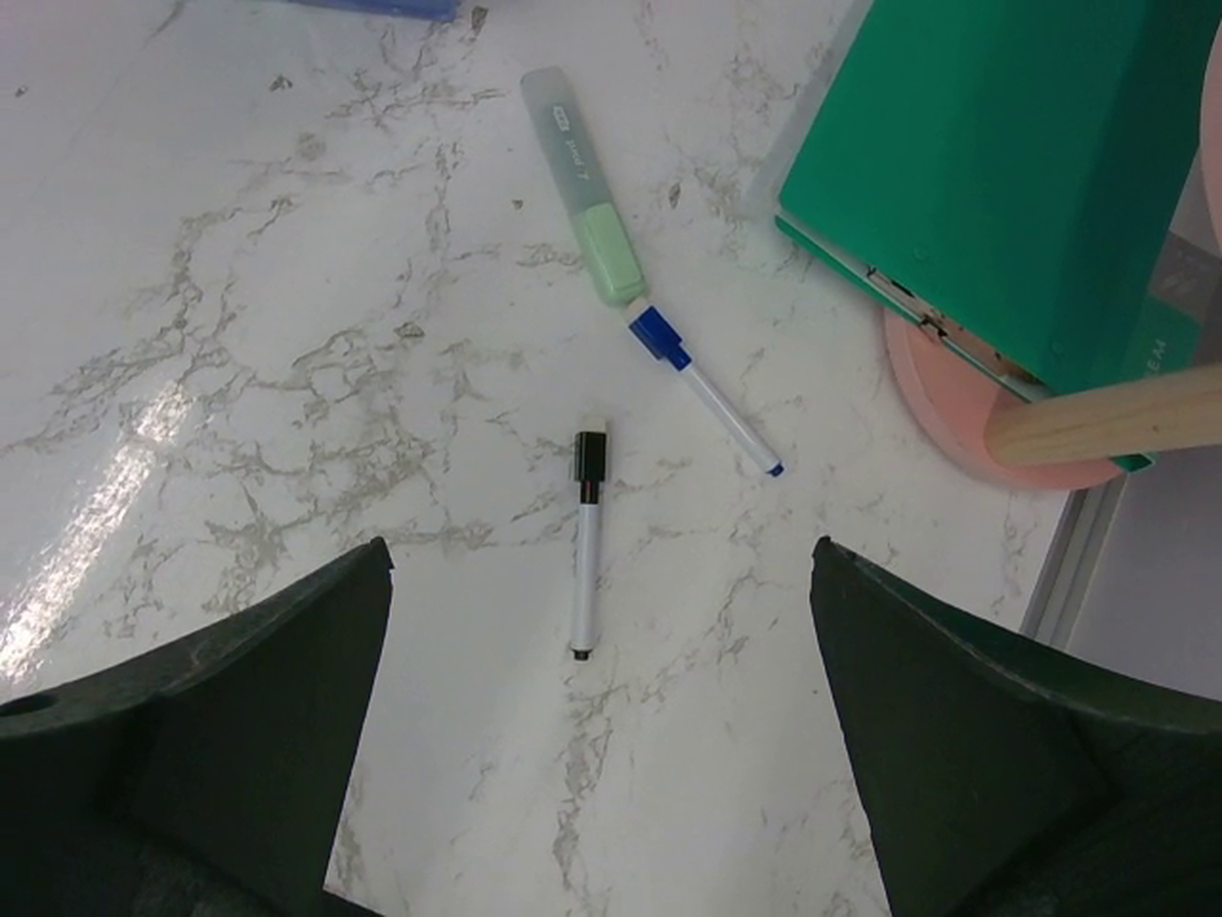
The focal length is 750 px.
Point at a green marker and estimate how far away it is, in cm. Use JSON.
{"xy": [548, 96], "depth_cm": 36.0}
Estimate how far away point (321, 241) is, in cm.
33.7
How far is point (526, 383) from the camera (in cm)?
35.3
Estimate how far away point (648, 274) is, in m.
0.373
